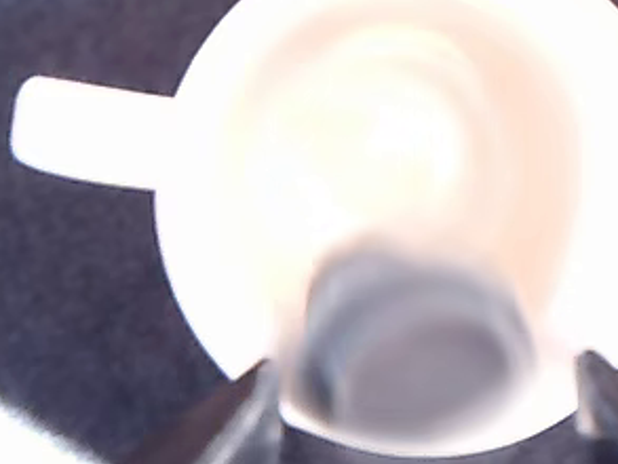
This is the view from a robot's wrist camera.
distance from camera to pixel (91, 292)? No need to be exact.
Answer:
23 cm
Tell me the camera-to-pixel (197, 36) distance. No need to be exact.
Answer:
22 cm
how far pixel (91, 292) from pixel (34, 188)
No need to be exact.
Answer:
3 cm
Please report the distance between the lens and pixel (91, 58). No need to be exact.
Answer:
22 cm
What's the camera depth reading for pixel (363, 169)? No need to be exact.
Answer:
22 cm
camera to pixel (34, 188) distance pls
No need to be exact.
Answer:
23 cm
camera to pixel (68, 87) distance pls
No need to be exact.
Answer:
22 cm
